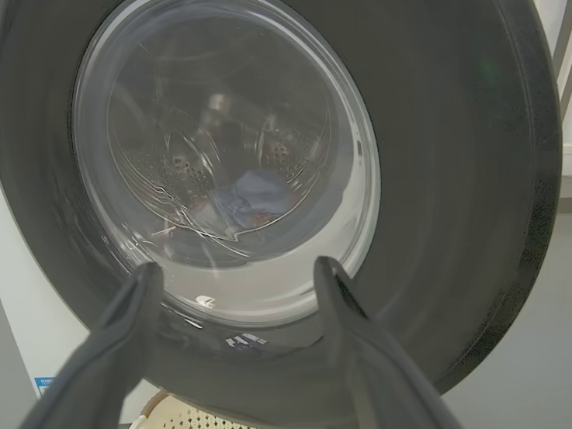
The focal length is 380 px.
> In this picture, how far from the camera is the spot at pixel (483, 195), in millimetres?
Approx. 217 millimetres
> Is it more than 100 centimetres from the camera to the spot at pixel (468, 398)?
No
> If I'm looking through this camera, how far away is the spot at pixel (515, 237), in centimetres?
Approx. 21.5 centimetres
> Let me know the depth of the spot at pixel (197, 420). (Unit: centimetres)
Approx. 51.8 centimetres
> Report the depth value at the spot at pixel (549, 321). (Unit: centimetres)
Approx. 87.7 centimetres
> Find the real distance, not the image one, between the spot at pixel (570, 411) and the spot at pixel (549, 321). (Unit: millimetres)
Approx. 256 millimetres
